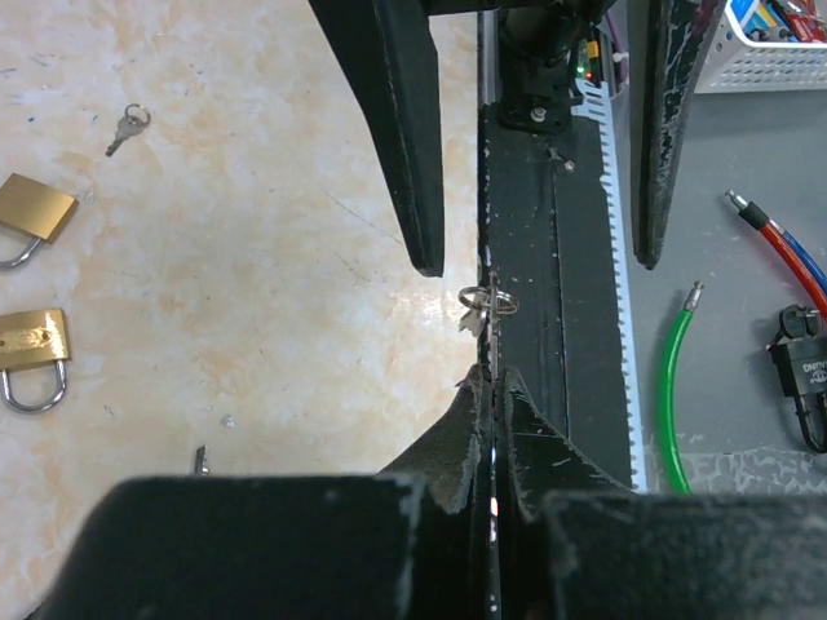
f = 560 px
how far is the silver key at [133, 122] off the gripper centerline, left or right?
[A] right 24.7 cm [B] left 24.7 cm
B
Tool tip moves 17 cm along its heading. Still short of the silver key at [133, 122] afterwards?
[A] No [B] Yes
B
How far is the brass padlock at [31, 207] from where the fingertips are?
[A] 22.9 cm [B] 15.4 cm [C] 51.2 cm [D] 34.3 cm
D
